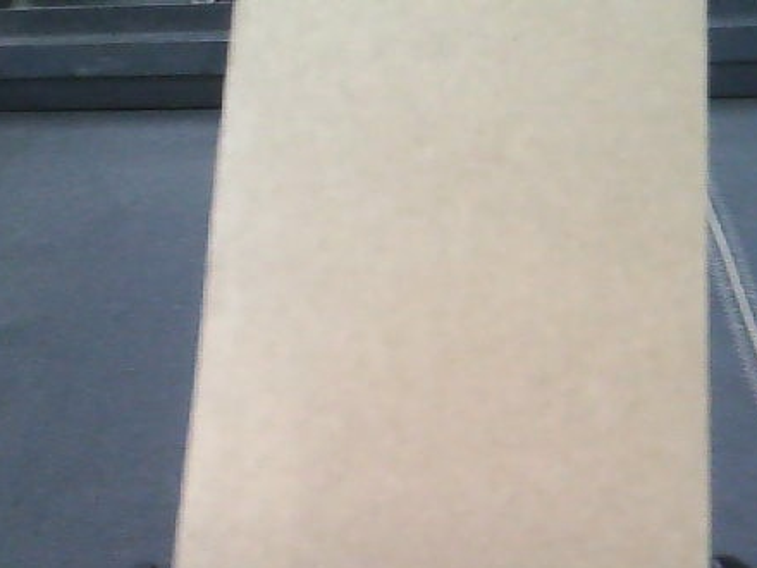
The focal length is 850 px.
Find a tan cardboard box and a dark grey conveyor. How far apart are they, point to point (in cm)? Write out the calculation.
Tan cardboard box: pixel (449, 415), depth ≈ 8.2 cm
Dark grey conveyor: pixel (30, 345), depth ≈ 62.8 cm
Difference in the image plane ≈ 29.4 cm
Depth difference = 62.8 − 8.2 = 54.6 cm
Distance = √(difference in the image plane² + depth difference²) = √(29.4² + 54.6²) = 62.0 cm
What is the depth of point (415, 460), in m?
0.082
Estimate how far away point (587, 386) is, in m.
0.082
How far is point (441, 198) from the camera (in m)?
0.086
